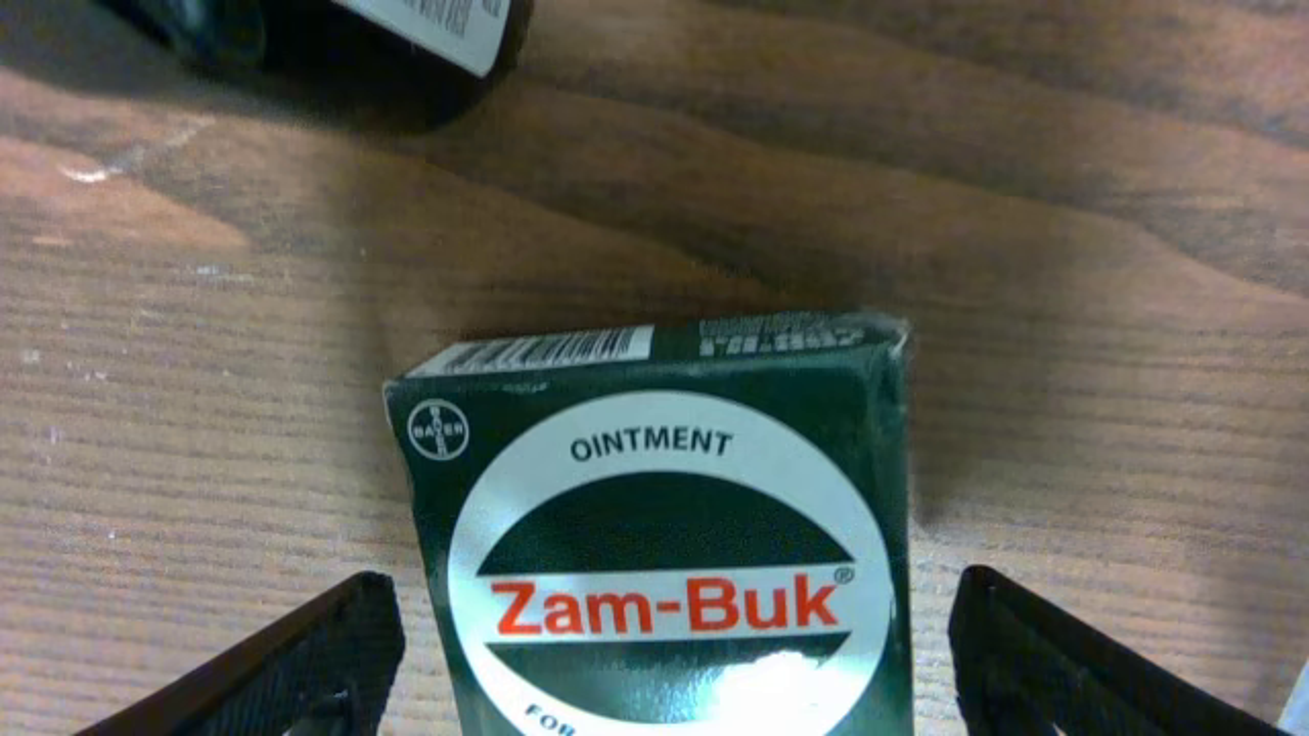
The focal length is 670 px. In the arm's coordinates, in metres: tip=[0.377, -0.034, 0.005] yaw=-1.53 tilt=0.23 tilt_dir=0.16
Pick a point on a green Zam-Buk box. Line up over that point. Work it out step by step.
Green Zam-Buk box: pixel (661, 503)
Where the gripper would land: (652, 604)
Error right in the picture ~ 0.001 m
Error up in the picture ~ 0.020 m
Picture right, in the arm's axes = (cos(yaw), sin(yaw)) = (cos(-1.53), sin(-1.53)) = (0.041, -0.999)
Picture up, in the arm's axes = (-sin(yaw), cos(yaw)) = (0.999, 0.041)
Move = error right * picture right + error up * picture up = 0.001 * (0.041, -0.999) + 0.020 * (0.999, 0.041) = (0.020, 0.000) m
Goal = tip + move = (0.377, -0.034) + (0.020, 0.000) = (0.397, -0.034) m
Distance to move = sqrt(0.020**2 + 0.000**2) = 0.02000 m
Lined up before moving (within 0.02 m)? 0.02000 >= 0.02, so no
